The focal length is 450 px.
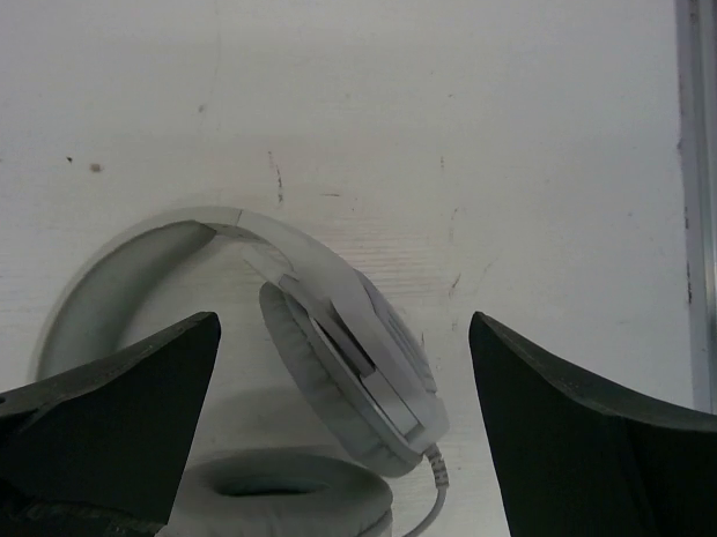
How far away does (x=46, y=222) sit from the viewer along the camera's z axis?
0.278m

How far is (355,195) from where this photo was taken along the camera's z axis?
0.297 metres

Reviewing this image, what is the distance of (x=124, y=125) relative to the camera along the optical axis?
286 mm

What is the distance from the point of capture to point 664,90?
1.062 feet

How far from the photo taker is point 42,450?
69 mm

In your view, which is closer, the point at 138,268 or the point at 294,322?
the point at 294,322

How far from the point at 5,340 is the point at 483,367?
287mm

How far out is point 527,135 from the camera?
31.1cm

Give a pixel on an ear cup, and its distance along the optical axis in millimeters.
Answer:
[340, 349], 193 millimeters

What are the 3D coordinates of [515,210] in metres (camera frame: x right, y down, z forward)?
(0.107, -0.039, 0.307)

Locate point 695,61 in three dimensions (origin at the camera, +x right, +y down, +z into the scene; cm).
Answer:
(26.1, -16.0, 34.7)

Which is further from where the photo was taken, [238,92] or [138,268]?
[238,92]

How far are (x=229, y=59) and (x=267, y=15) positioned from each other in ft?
0.129

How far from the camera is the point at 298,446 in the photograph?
28.4 centimetres

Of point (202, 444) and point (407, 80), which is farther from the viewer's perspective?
point (407, 80)

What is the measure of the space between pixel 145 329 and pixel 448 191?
0.698ft

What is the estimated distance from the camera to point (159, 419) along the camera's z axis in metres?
0.107

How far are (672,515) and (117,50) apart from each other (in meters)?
0.347
